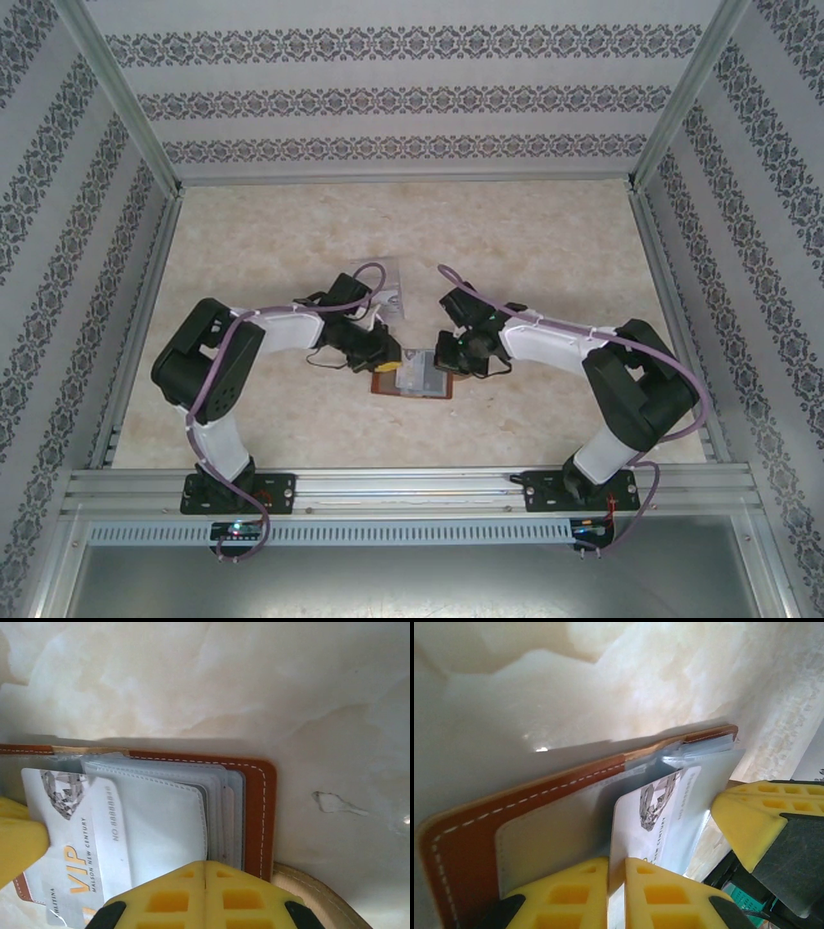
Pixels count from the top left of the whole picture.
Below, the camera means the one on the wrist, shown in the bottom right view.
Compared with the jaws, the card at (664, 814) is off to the right.
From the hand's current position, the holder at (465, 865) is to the left.
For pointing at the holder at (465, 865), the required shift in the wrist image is up.
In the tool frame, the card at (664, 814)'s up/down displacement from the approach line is 10 mm up.
